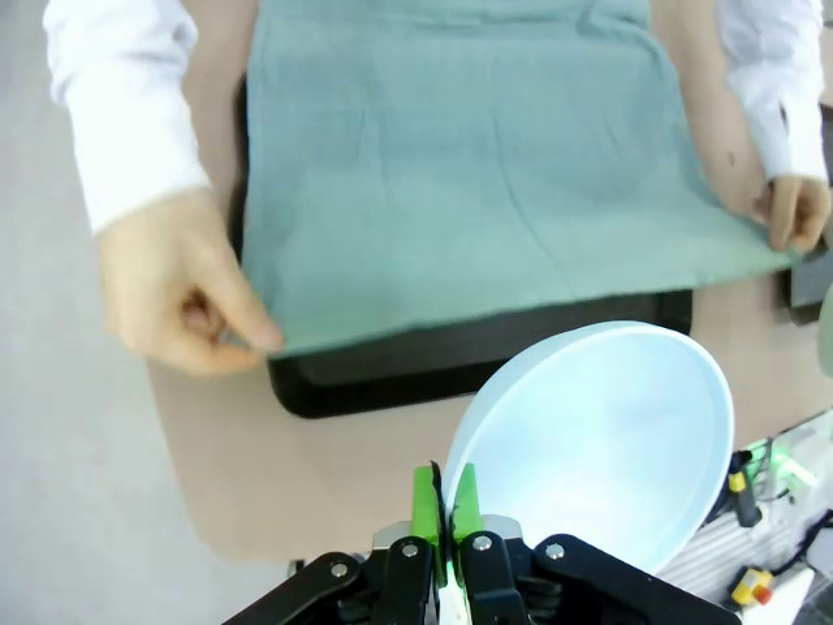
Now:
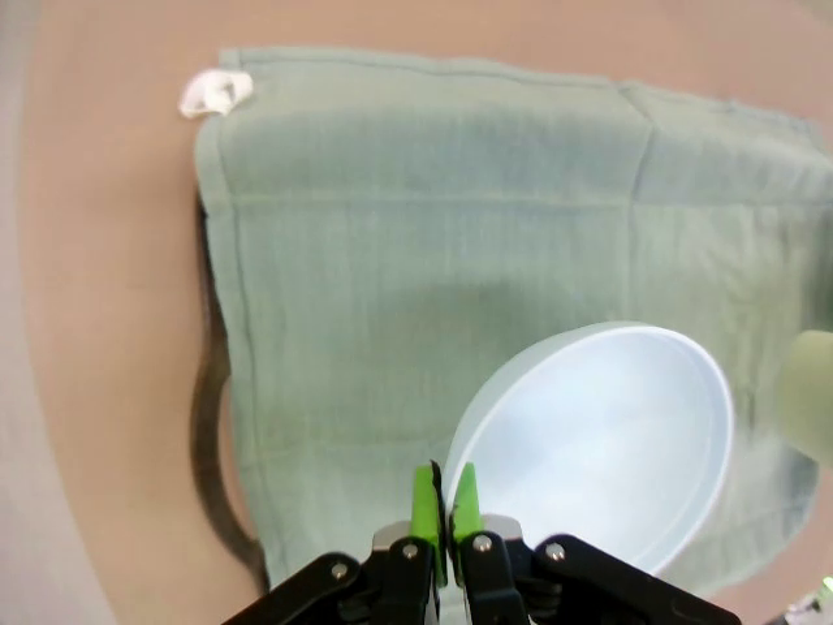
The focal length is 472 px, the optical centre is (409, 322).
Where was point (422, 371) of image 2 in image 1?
[331, 176]
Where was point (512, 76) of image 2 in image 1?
[380, 19]
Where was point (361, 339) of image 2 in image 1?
[295, 159]
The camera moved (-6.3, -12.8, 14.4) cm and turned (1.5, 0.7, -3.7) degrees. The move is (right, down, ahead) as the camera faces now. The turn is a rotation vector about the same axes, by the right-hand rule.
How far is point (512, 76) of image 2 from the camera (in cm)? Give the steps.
Match in image 1: (380, 19)
Lens distortion: too large to triangulate
Depth: about 20.6 cm
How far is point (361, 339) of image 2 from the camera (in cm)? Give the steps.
Match in image 1: (295, 159)
Lens distortion: too large to triangulate
Depth: about 19.9 cm
